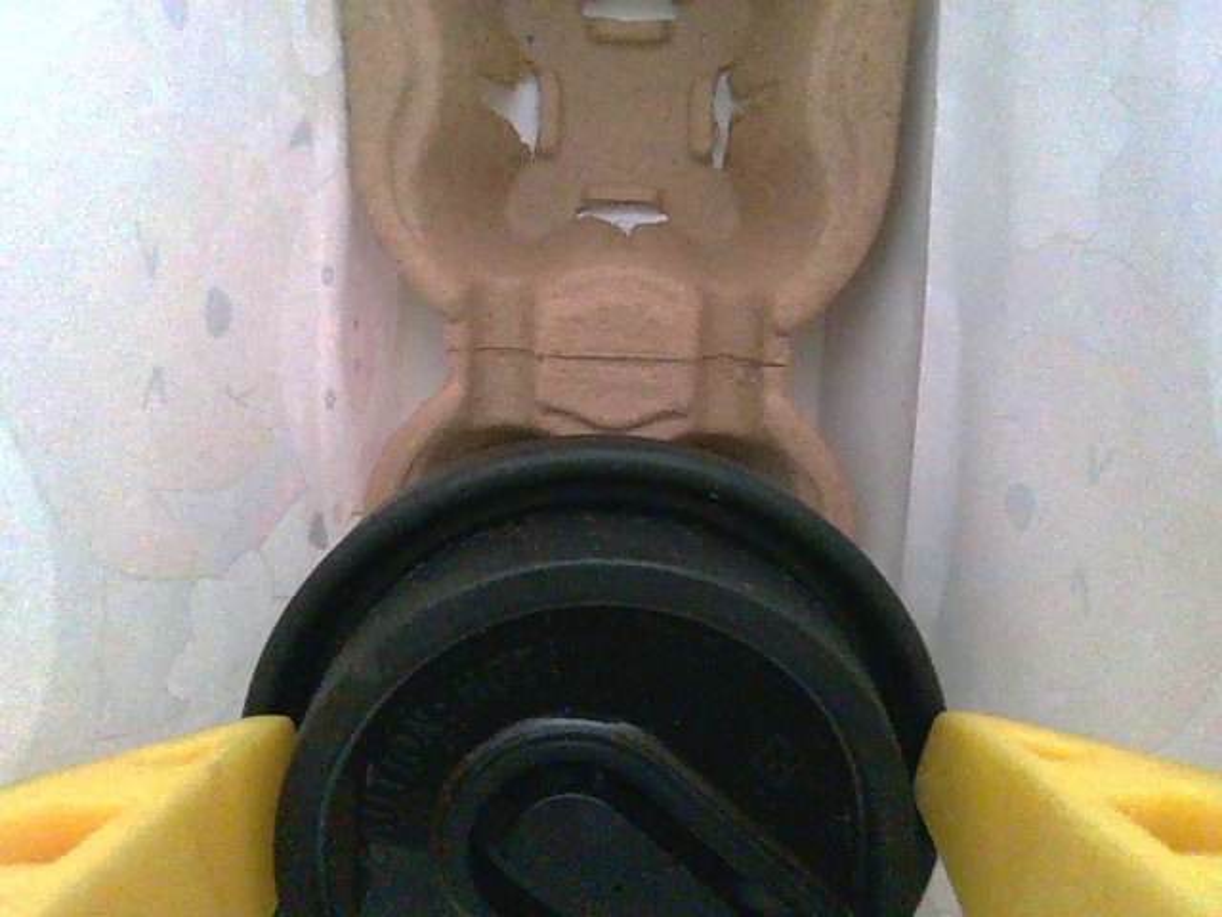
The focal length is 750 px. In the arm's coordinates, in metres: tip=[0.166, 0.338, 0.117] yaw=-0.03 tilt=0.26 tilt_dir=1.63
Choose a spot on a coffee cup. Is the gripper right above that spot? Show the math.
Coffee cup: at (602, 707)
Spot straight below the gripper: (616, 750)
Offset right in the image ≈ -0.002 m
Offset up in the image ≈ 0.005 m
Image right, in the arm's axes = (cos(yaw), sin(yaw)) = (cos(-0.03), sin(-0.03)) = (1.000, -0.030)
Image up, in the arm's axes = (-sin(yaw), cos(yaw)) = (0.030, 1.000)
Move = offset right · image right + offset up · image up = -0.002 · (1.000, -0.030) + 0.005 · (0.030, 1.000) = (-0.002, 0.005) m
Target = tip + move = (0.166, 0.338) + (-0.002, 0.005) = (0.164, 0.343) m
Distance to move = √((-0.002)² + 0.005²) = 0.005 m
Lined up (within 0.02 m)? 0.005 < 0.02, so yes
